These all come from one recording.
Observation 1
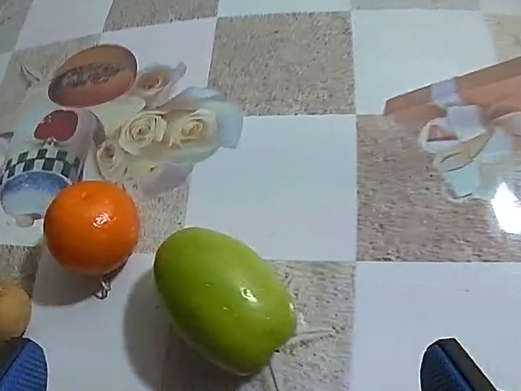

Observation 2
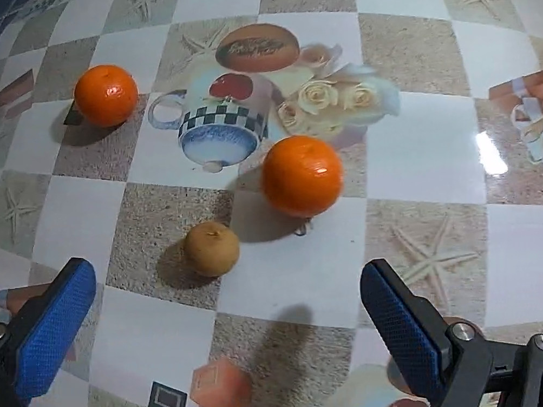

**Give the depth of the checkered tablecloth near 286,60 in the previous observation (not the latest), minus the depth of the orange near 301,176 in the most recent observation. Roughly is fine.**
70 millimeters.

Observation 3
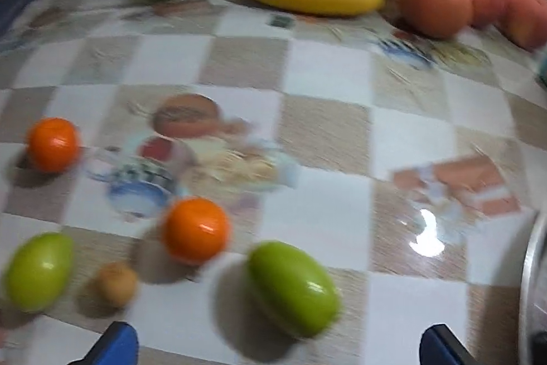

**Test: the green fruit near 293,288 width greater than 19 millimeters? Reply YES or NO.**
YES.

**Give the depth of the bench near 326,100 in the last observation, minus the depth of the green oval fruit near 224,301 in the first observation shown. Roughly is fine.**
98 millimeters.

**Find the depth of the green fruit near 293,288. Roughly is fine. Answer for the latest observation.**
153 millimeters.

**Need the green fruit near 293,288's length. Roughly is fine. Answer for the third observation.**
53 millimeters.

